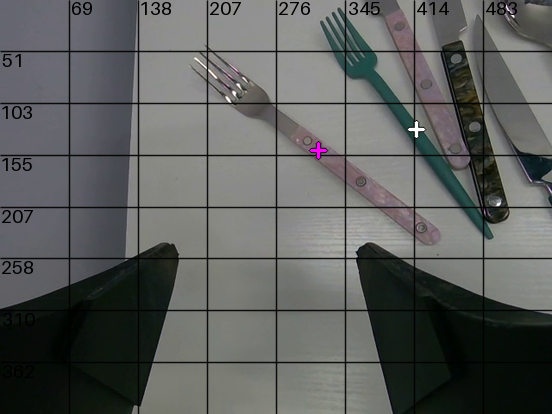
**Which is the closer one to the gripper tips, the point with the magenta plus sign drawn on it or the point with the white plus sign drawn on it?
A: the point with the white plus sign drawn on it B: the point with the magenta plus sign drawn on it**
B

